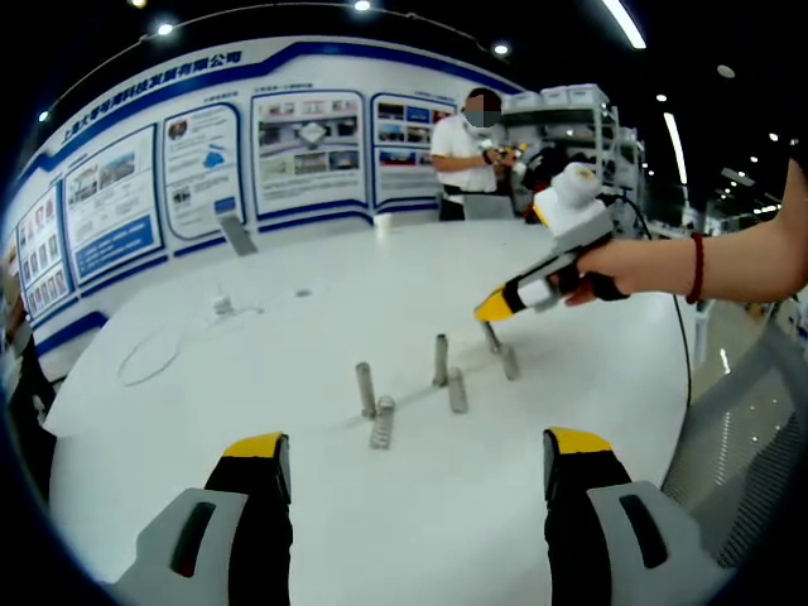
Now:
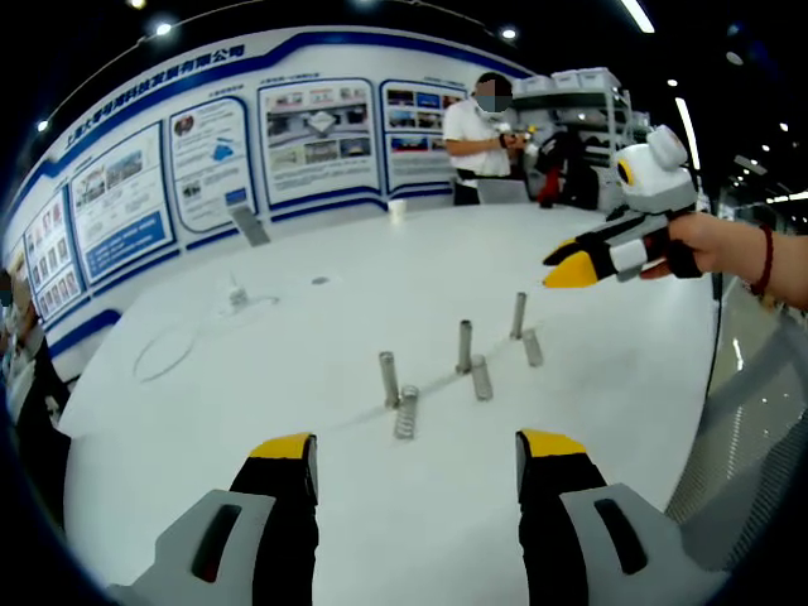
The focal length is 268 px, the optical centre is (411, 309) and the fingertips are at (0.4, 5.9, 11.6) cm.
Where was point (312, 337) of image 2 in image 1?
[293, 348]
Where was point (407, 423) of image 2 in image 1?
[384, 433]
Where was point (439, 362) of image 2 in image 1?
[416, 375]
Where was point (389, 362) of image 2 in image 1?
[366, 373]
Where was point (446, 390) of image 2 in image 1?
[422, 402]
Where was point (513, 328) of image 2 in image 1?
[489, 343]
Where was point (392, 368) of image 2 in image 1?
[368, 379]
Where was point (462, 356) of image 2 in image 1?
[438, 369]
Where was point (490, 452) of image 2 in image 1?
[465, 464]
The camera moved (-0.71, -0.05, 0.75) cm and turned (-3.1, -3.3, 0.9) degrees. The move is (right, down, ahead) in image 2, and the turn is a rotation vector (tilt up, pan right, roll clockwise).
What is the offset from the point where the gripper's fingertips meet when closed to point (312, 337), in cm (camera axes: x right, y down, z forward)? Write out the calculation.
Same point in image 1: (293, 348)
Lens distortion: small
With the camera's turn undone = (293, 348) rotated by (3.1, 3.3, -0.9) degrees = (312, 334)
Disparity in y = 334 - 337 = -3 px, too small to triangulate
Estimated depth: about 34.0 cm
Right of the camera: about -13.2 cm
Down from the camera: about 3.7 cm
Offset = (right, down, depth) - fingertips = (-13.2, 3.7, 34.0) - (0.4, 5.9, 11.6) = (-13.6, -2.2, 22.4) cm
Is that point where the fingertips would close? no
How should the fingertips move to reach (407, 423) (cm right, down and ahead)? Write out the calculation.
Same point in image 1: (384, 433)
Lens distortion: small
With the camera's turn undone = (384, 433) rotated by (3.1, 3.3, -0.9) degrees = (402, 416)
Disparity in y = 416 - 423 = -7 px, too small to triangulate
Estimated depth: about 21.3 cm
Right of the camera: about -0.3 cm
Down from the camera: about 9.7 cm
Offset = (right, down, depth) - fingertips = (-0.3, 9.7, 21.3) - (0.4, 5.9, 11.6) = (-0.7, 3.8, 9.7) cm
Is that point where the fingertips would close? no
